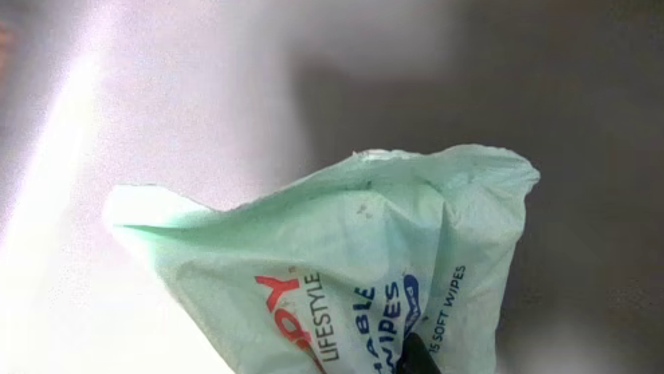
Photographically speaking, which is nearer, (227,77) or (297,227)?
(297,227)

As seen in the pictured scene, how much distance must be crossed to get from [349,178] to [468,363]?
4.7 cm

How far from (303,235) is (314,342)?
1.9cm

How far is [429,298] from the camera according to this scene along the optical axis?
0.088 m

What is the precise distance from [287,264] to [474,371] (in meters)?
0.048

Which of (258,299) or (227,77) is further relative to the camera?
(227,77)

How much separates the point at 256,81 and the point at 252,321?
0.325 ft

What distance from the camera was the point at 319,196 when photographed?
0.085m

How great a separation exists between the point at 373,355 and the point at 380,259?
17 millimetres

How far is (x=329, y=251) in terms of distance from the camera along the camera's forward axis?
3.09 inches

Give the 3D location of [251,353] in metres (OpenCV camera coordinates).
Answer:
(-0.014, 0.029, 0.076)

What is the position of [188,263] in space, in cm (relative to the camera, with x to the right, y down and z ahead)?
(-2.6, 1.4, 8.0)

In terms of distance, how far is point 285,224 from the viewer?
0.082 meters

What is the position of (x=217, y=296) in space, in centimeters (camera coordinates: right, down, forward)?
(-2.1, 2.0, 8.0)

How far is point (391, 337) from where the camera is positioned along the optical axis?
7.6 cm

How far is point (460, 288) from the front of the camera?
0.091 meters

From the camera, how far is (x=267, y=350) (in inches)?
2.99

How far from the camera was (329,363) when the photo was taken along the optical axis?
2.88 inches

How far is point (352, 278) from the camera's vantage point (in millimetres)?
78
